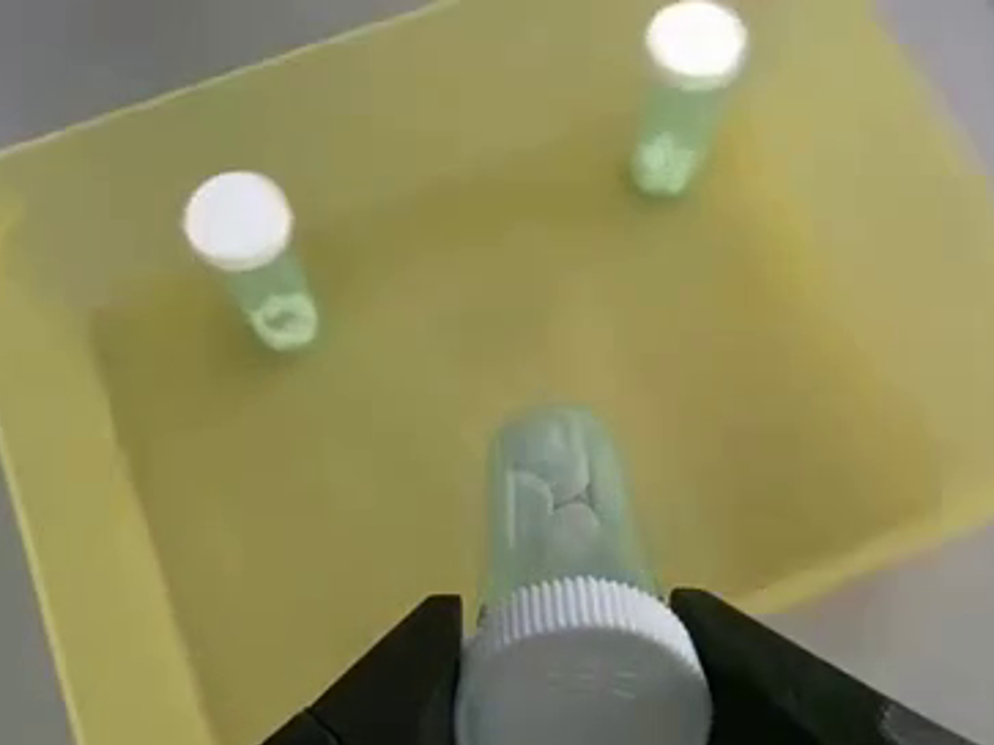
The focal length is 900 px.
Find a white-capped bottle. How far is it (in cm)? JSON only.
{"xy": [568, 636], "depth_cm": 8.3}
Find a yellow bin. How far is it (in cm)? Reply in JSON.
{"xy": [67, 384], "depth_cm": 25.4}
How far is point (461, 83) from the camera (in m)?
0.255
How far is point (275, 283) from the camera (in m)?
0.243
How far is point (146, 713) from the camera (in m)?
0.218
